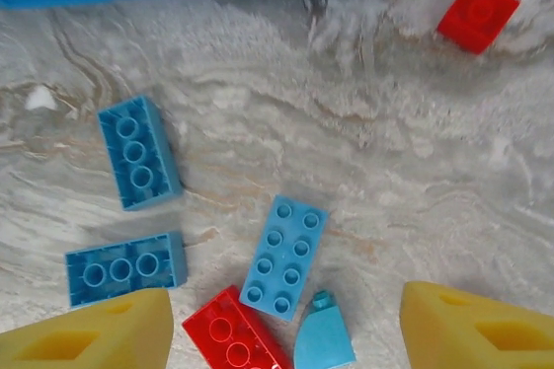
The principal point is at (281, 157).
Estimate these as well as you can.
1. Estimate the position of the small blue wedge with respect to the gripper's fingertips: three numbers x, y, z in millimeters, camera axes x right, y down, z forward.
(19, 55, 103)
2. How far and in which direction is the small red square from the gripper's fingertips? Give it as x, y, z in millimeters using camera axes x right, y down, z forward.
(113, -120, 131)
